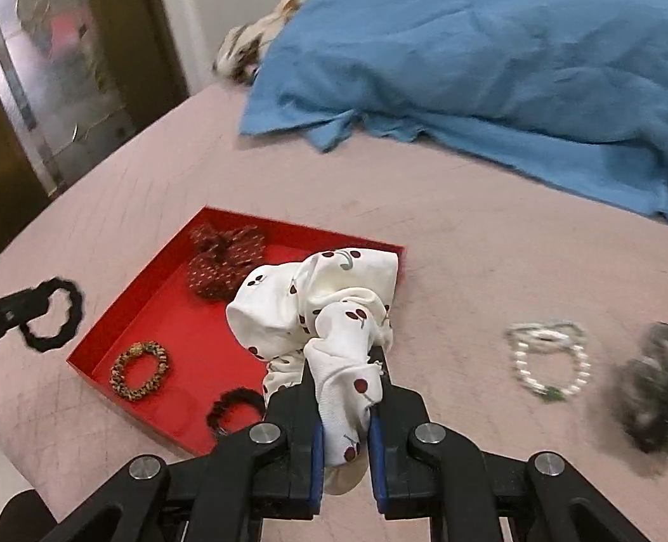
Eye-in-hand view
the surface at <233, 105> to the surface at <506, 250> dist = 24 inches
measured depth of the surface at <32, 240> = 20 inches
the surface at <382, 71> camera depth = 20 inches
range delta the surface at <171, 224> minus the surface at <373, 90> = -3 inches
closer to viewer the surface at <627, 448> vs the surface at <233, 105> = the surface at <627, 448>
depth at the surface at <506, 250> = 15 inches
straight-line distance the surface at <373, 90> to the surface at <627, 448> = 22 inches
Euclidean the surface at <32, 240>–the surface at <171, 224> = 12 inches
